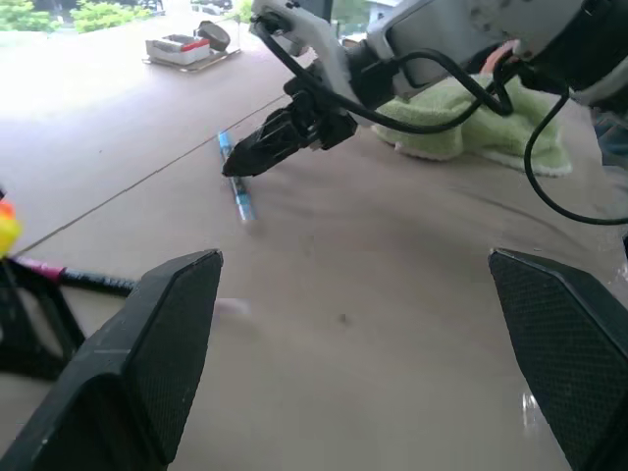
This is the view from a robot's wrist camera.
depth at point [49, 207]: 9.8 in
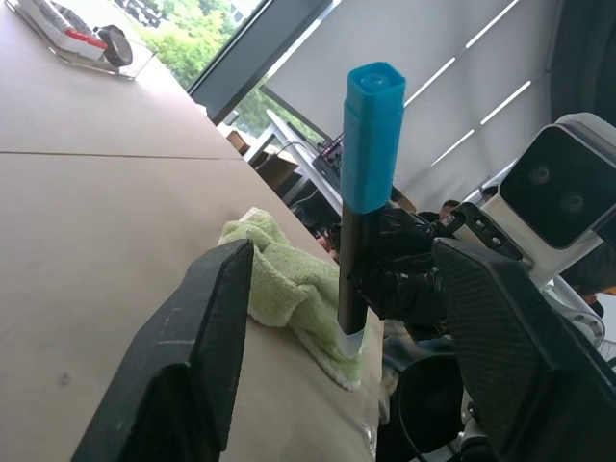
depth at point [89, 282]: 8.8 in
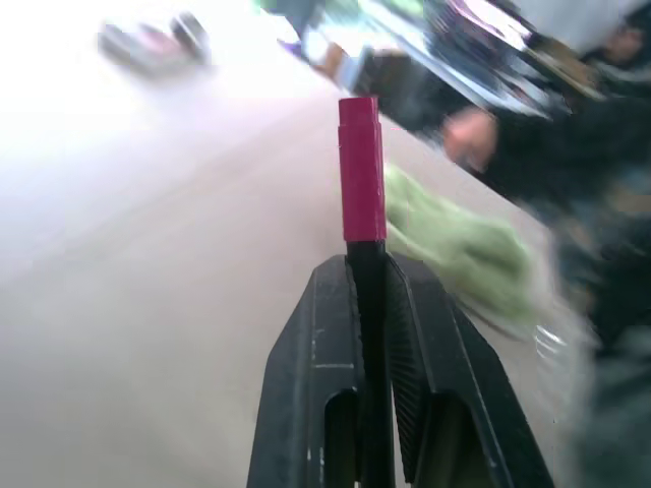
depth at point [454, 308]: 2.8 in
